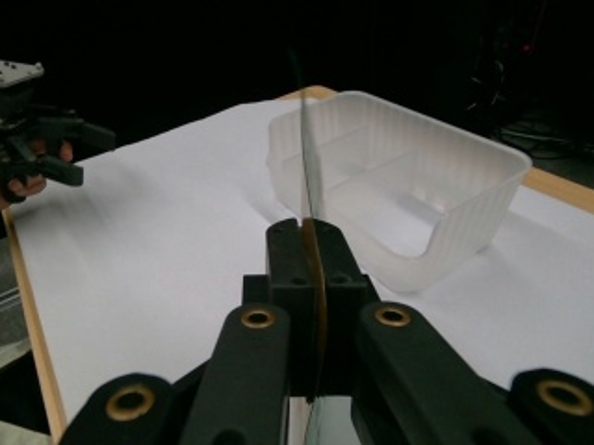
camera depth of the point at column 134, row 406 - 5 cm.
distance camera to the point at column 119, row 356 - 33 cm.
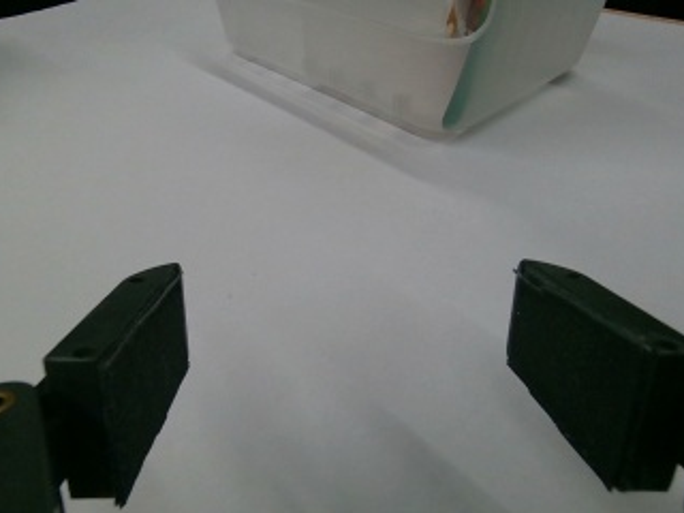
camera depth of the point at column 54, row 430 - 6 cm.
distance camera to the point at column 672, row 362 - 7 cm.
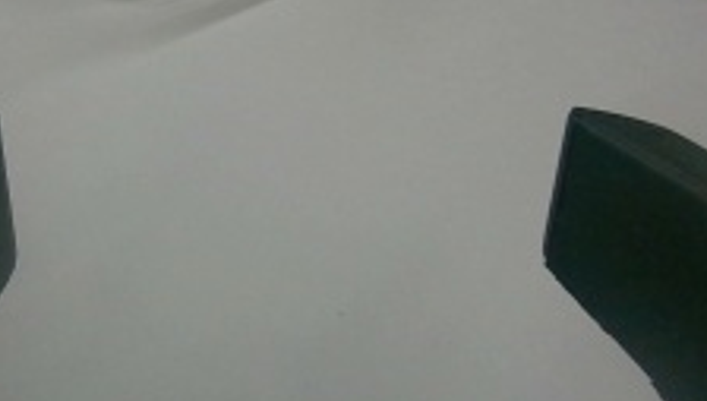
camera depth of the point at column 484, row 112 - 27 cm.
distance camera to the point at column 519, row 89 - 28 cm.
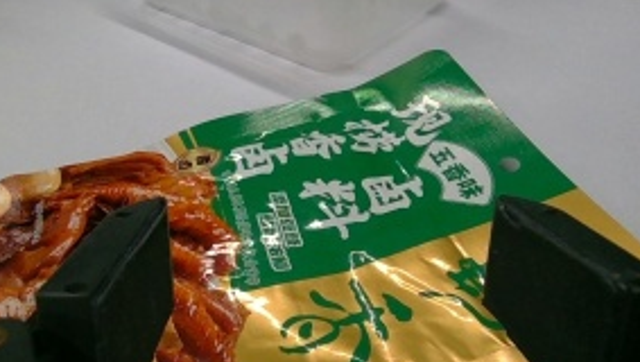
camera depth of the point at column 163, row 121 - 27 cm.
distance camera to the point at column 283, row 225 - 19 cm.
